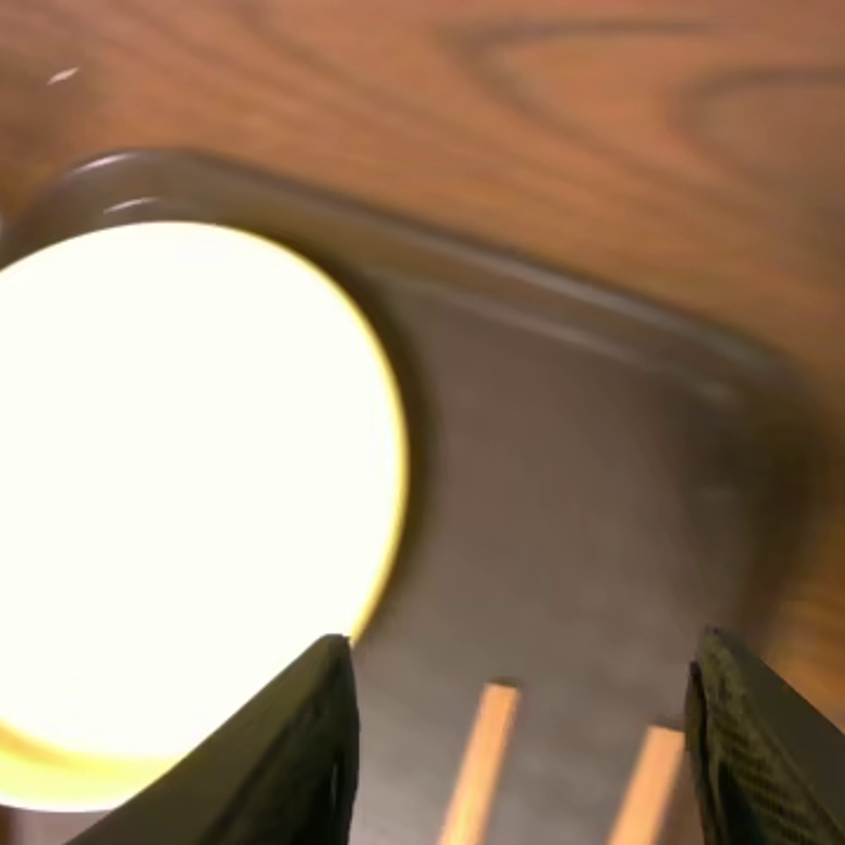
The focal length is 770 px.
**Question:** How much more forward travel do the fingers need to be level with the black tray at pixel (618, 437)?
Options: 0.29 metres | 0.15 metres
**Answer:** 0.15 metres

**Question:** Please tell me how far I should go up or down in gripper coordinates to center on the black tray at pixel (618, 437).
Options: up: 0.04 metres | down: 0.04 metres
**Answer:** down: 0.04 metres

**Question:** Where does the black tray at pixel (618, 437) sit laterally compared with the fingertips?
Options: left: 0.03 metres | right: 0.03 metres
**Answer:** right: 0.03 metres

